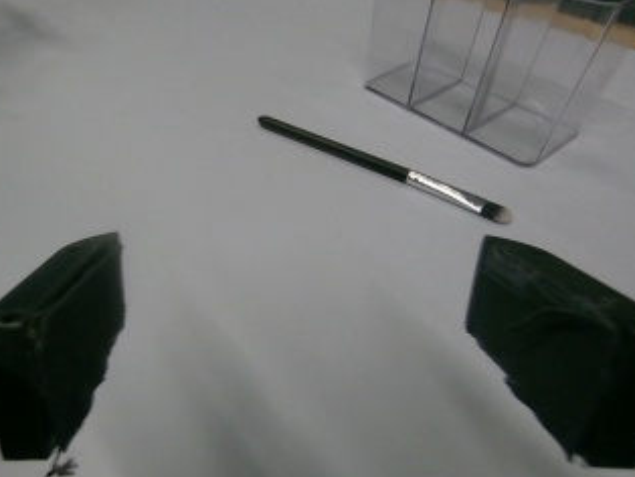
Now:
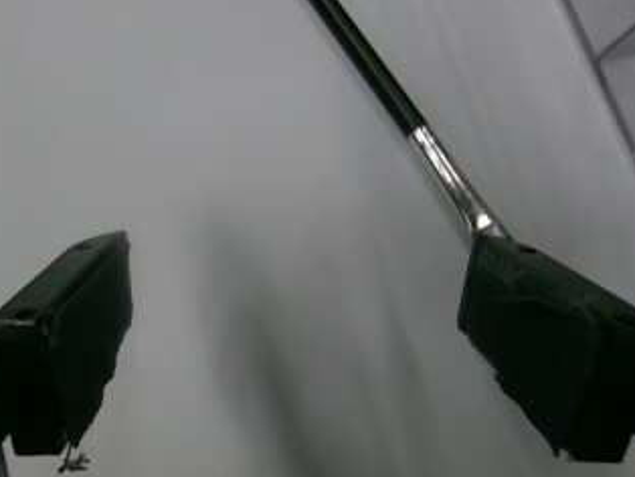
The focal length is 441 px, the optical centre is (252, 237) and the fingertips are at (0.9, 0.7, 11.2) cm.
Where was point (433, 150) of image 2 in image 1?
[427, 180]
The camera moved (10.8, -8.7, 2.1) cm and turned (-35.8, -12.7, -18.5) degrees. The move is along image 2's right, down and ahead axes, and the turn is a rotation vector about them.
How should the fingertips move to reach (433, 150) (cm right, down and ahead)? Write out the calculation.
Same point in image 1: (427, 180)
Lens distortion: small
Without the rotation = (427, 180) rotated by (35.8, 12.7, 18.5) degrees = (710, -86)
Parallax in x = 710 - 433 = 277 px
Pixels from centre = 710 - 252 = 458 px
Depth = (focal length * move right - pixels from centre * move ahead) / parallax = (441 * 10.8 - 458 * 2.1) / 277 = (4762.8 - 961.8) / 277 = 3801 / 277 = 13.7 cm
Right of the camera = (x - centre x) * depth / focal length = (433 - 252) * 13.7 / 441 = 5.6 cm
Down from the camera = (y - centre y) * depth / focal length = (150 - 237) * 13.7 / 441 = -2.7 cm
From the fingertips = (right, down, depth) - fingertips = (5.6, -2.7, 13.7) - (0.9, 0.7, 11.2) = (4.7, -3.4, 2.5) cm
Between the fingers? no
